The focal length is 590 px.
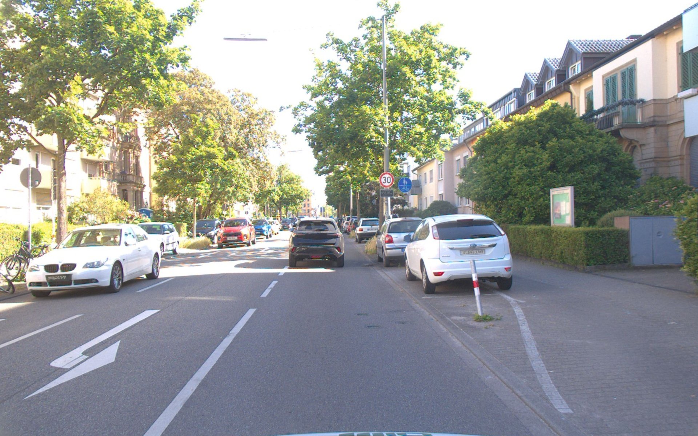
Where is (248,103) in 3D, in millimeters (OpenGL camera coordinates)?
(-10485, 10521, -58126)

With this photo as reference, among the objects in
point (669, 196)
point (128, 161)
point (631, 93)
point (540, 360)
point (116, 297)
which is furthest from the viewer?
point (128, 161)

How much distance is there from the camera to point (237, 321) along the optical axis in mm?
8848

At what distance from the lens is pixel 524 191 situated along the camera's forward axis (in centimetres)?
1958

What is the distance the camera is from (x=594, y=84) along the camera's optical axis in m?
27.7

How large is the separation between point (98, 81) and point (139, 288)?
891cm

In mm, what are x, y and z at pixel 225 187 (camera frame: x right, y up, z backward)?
(-10635, 2128, -48269)

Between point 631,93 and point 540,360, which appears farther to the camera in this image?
point 631,93

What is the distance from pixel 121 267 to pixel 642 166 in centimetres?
2005

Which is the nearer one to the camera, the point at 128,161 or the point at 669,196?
the point at 669,196

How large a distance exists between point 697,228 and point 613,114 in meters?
17.9

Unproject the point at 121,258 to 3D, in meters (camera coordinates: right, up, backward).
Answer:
(-5.28, -0.96, -13.31)

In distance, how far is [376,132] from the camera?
23.3 metres

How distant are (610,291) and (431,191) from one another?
6473 cm

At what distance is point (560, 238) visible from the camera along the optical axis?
15.6m

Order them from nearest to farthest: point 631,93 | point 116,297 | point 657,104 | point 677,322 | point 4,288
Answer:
point 677,322, point 116,297, point 4,288, point 657,104, point 631,93

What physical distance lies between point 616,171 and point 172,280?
14.7m

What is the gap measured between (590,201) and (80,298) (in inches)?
618

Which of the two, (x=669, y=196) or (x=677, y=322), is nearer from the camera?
(x=677, y=322)

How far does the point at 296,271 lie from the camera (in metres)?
17.0

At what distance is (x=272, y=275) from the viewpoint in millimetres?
15850

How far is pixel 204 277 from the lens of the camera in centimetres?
1568

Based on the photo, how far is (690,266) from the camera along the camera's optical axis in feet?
31.8
